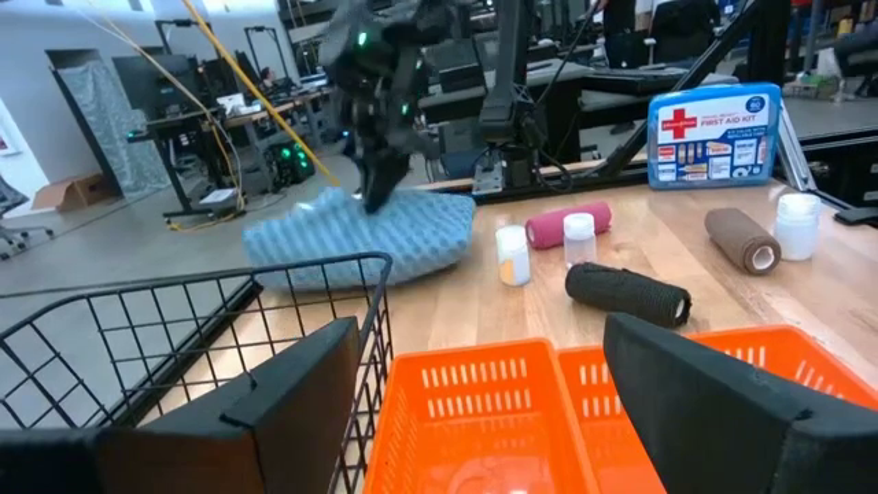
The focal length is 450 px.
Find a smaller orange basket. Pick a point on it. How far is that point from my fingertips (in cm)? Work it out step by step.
Where the fingertips would meet: at (484, 329), depth: about 11.0 cm
Smaller orange basket: at (476, 420), depth: about 32.4 cm
Ahead = object depth - fingertip depth = 32.4 - 11.0 = 21.4 cm
Right of the fingertips: about 1.5 cm
Down from the fingertips: about 10.4 cm
Straight-line distance = sqrt(ahead^2 + right^2 + down^2) = sqrt(21.4^2 + 1.5^2 + 10.4^2) = 23.8 cm
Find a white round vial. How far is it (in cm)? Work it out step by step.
Pixel: (797, 224)
Opposite edges: (793, 259), (799, 193)
Span in the image = sqrt((799 - 793)^2 + (259 - 193)^2) = 66 px
True span: about 6.3 cm
Depth = focal length * true span / span in the image = 450 * 6.3 / 66 = 43.0 cm
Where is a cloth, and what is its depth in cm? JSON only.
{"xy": [419, 228], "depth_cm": 55.3}
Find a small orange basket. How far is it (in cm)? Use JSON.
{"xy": [778, 349], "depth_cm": 27.3}
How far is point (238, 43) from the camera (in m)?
4.609
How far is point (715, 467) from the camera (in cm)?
7.1
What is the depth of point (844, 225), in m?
0.469
